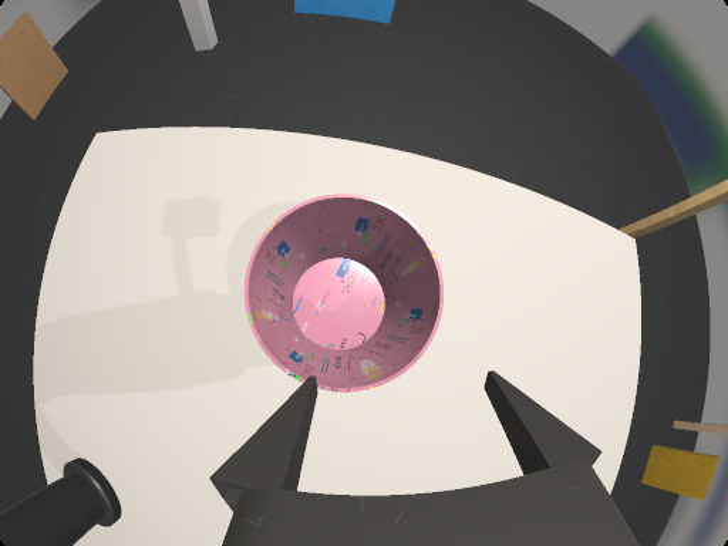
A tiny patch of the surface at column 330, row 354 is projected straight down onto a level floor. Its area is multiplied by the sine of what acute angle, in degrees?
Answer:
13°
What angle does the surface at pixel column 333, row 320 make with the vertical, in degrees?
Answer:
90°
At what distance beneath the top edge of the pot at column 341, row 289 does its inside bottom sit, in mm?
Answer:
85 millimeters
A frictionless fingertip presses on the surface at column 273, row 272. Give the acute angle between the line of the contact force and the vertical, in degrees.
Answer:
81°
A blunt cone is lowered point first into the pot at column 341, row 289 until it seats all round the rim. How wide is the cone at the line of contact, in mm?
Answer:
105 millimeters
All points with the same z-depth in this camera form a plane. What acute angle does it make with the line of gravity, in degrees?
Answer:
76°
